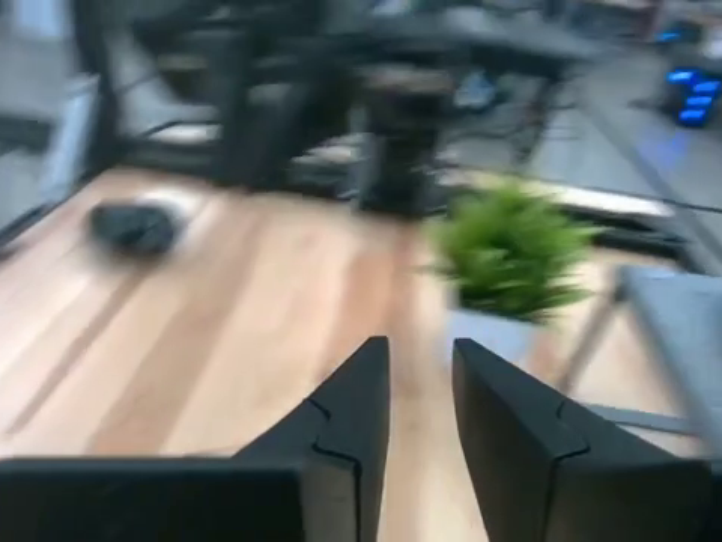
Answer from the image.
Is the spot at pixel (307,106) nearer to the point the photo was taken from than the spot at pixel (540,371)?
a) No
b) Yes
b) Yes

Is the spot at pixel (221,414) set back farther from the camera than the spot at pixel (98,246)?
a) No
b) Yes
a) No

Please estimate how far the spot at pixel (221,414) lies from the spot at pixel (72,142).
a) 0.403 m
b) 1.944 m
c) 0.885 m
a) 0.403 m

Is the spot at pixel (72,405) less than 0.5 m from the camera?
a) Yes
b) No
a) Yes

How far into the scene is the spot at pixel (72,142), counting from the camera?
a) 0.266 m
b) 0.565 m
b) 0.565 m

